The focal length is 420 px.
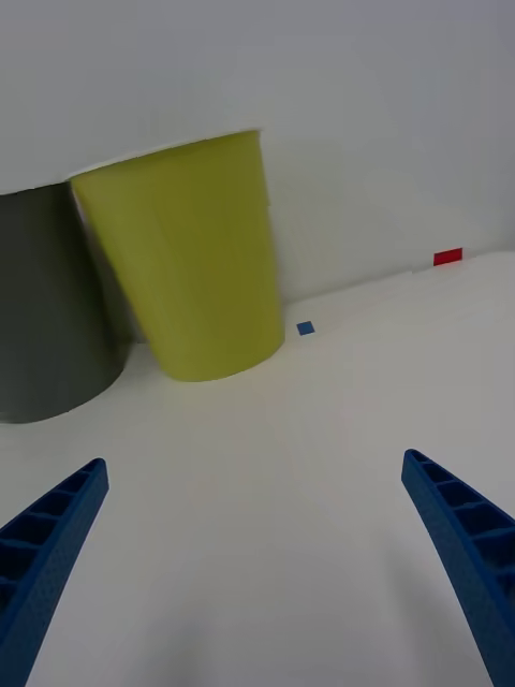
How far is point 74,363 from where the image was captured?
45.6 cm

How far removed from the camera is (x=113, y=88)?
0.471 meters

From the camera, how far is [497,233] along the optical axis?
2.007 feet

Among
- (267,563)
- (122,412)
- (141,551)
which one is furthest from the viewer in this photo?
(122,412)

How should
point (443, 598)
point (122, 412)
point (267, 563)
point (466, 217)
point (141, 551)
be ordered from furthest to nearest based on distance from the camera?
point (466, 217), point (122, 412), point (141, 551), point (267, 563), point (443, 598)

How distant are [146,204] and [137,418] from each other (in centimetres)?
20.3

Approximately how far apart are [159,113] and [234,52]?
4.26 inches

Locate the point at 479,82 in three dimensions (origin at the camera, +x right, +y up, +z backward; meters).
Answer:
(0.276, 0.325, -0.516)

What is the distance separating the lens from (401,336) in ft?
1.473

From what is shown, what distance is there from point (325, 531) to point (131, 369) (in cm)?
35.4

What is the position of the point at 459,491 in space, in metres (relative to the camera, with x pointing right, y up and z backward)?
(0.062, -0.045, -0.127)

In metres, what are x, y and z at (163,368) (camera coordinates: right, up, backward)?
(-0.107, -0.028, -0.487)

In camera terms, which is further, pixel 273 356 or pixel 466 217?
pixel 466 217

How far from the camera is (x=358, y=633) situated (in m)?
0.193

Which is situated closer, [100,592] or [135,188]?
[100,592]

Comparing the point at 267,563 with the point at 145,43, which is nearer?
the point at 267,563

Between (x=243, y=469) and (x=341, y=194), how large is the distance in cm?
40.3

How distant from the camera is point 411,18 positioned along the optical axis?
0.476m

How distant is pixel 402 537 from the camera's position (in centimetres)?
23.3

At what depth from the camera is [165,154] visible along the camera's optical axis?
1.117 ft

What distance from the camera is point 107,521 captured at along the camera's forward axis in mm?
297

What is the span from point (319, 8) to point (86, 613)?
1.948 feet

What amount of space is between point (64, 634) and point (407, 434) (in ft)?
0.813
